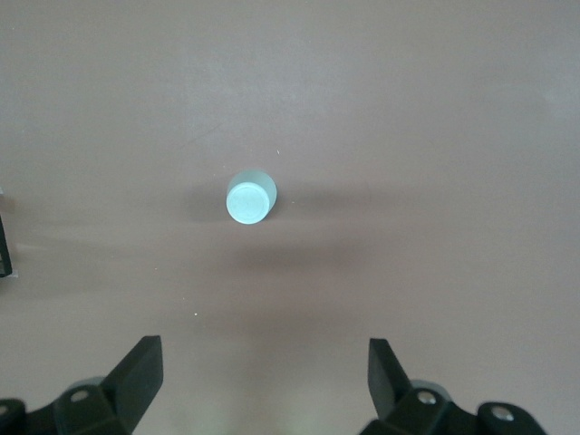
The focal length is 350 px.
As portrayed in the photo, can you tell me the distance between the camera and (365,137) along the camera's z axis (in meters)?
0.529

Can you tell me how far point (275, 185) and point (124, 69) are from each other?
0.270 metres

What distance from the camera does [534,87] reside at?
52.4 cm

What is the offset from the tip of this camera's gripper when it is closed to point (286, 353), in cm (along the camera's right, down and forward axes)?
(0.1, 17.5, 44.4)

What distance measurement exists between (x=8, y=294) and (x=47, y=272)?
0.248ft

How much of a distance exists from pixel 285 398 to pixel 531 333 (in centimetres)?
45.6

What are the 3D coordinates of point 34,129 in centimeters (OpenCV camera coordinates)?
(-37.3, -13.0, 50.4)

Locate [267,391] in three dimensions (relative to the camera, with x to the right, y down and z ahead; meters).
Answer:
(-0.044, 0.310, 0.624)

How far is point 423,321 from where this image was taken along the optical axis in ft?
1.987

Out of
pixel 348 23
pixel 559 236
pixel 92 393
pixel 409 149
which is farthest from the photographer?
pixel 559 236

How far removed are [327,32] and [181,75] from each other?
0.216m

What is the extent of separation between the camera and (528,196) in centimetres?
56.3

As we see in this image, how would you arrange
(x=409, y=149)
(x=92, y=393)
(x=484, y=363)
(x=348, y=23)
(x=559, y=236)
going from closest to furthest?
(x=92, y=393)
(x=348, y=23)
(x=409, y=149)
(x=559, y=236)
(x=484, y=363)

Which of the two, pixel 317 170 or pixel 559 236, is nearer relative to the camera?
pixel 317 170

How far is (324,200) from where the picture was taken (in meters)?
0.549

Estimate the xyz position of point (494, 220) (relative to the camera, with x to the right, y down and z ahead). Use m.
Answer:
(0.330, 0.003, 0.570)

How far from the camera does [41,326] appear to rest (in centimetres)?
57.5

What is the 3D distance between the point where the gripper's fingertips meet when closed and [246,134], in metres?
0.406

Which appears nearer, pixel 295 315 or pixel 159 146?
pixel 159 146

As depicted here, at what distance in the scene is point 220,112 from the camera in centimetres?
51.1

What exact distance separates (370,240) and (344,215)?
0.060m

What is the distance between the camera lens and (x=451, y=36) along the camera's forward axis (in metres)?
0.502

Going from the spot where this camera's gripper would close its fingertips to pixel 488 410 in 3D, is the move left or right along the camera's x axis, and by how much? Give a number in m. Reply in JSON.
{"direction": "right", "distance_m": 0.066}

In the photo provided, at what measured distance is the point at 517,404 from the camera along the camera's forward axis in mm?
657

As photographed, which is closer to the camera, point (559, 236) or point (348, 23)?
point (348, 23)

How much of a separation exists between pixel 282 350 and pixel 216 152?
13.79 inches

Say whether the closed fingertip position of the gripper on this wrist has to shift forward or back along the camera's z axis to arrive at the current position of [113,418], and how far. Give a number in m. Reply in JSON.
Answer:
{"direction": "back", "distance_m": 0.074}
